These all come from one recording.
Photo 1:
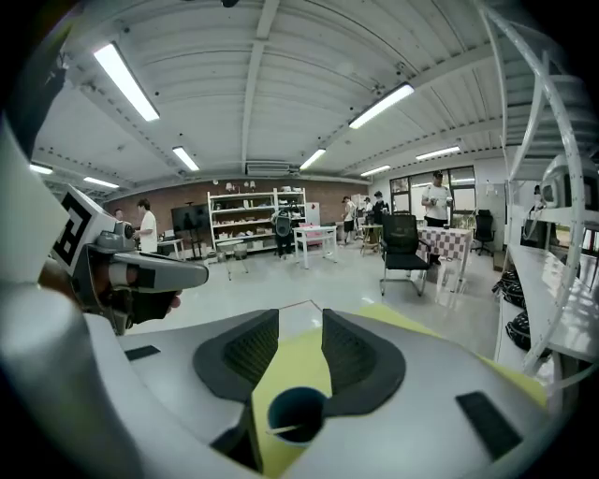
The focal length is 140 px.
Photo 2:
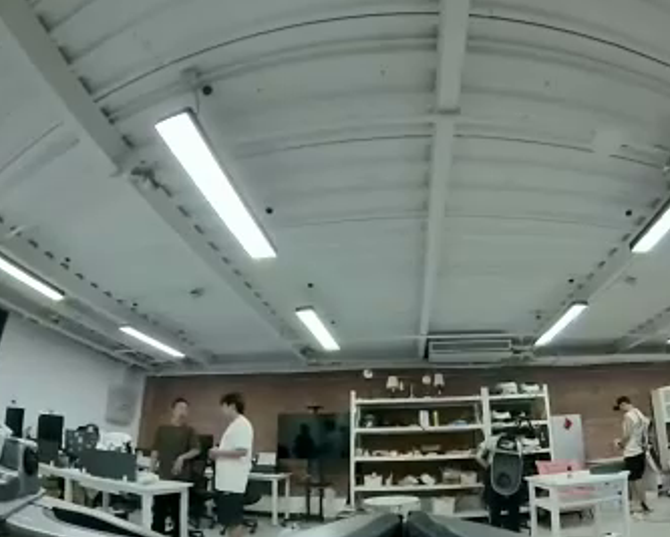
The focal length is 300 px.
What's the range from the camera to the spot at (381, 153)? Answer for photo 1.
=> 3.47 m.
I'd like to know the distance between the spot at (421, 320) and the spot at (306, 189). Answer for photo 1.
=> 4.77 m.
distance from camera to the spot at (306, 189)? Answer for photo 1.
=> 4.87 m.
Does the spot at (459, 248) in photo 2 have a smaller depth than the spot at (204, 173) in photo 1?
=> Yes.
